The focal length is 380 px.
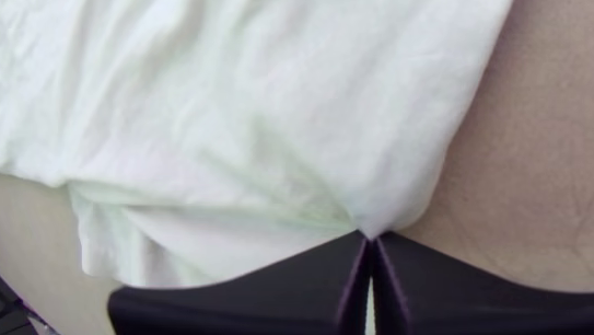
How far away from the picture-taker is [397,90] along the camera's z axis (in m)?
0.090

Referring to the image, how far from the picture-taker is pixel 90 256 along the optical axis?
0.609 feet

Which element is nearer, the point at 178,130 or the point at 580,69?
the point at 580,69

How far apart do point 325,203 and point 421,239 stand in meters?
0.032

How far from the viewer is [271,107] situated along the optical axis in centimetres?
10.6

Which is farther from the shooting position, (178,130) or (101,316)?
(101,316)

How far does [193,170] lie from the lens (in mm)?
128

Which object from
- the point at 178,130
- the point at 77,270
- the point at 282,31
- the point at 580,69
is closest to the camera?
the point at 580,69

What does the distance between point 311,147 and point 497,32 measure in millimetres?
58

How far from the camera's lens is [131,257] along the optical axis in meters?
0.170

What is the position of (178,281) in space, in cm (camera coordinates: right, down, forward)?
(-5.5, 5.2, 16.1)

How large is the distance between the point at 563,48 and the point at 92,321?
1.105 feet

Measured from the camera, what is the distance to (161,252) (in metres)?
0.158

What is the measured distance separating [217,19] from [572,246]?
0.131 metres

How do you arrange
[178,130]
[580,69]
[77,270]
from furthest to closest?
1. [77,270]
2. [178,130]
3. [580,69]

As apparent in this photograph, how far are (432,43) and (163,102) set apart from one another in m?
0.094

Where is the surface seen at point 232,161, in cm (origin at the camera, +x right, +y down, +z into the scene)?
(-2.0, -0.2, 11.8)

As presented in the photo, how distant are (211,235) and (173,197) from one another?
0.064 feet

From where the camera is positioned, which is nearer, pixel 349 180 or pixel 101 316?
pixel 349 180

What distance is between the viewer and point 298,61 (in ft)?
0.330

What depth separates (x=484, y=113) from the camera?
0.295 feet

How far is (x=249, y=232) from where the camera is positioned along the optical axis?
0.127 meters

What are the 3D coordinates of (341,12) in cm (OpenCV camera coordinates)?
(1.1, -4.1, 9.2)
